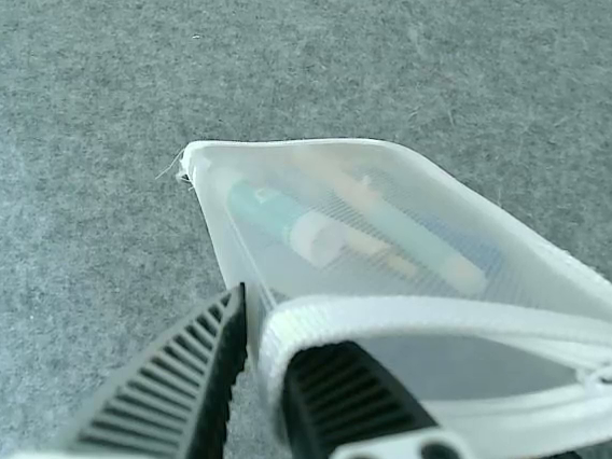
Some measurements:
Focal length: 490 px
Query: What's the camera's distance to the spot at (153, 283)?
Result: roughly 28.8 cm
Query: From the camera, how far is the spot at (275, 58)?
Result: roughly 37.0 cm
Query: Let me know whether the spot at (148, 110) is farther from the camera than 78 cm. Return a boolean.
Result: false
Query: Given the spot at (172, 258) and the spot at (557, 153), return the one farther from the camera.
Result: the spot at (557, 153)
Query: From this vantage point, how far off is the spot at (148, 231)?
Result: roughly 30.2 cm
Query: Please report the distance between the lens and the spot at (103, 122).
Result: roughly 33.2 cm
Query: What's the as-the-crow-flies distance from the spot at (148, 110) to the spot at (153, 283)?
Result: roughly 12.7 cm
